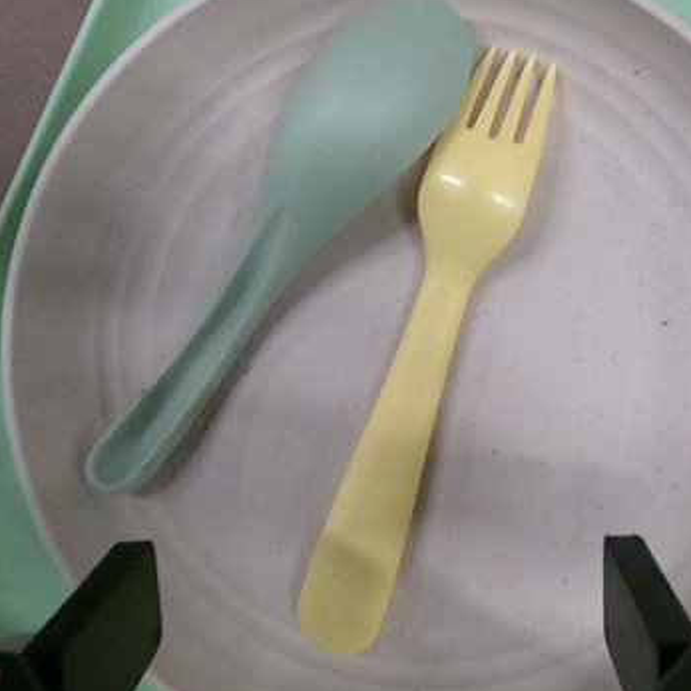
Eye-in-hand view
the grey-green spoon at (299, 222) forward distance from tips along the approach axis - 27 millimeters
the plate at (688, 371) side relative to gripper (left/right) - right
gripper advance to level with the plate at (688, 371) - 29 millimeters
left or right from the gripper to the grey-green spoon at (299, 222) - left
jaw tips to the fork at (425, 347) forward along the tool axis - 33 millimeters
the fork at (425, 347) alignment move from the tool axis - 9 millimeters to the right, then 38 millimeters up
EE vertical move in image to aim at the plate at (688, 371) - up
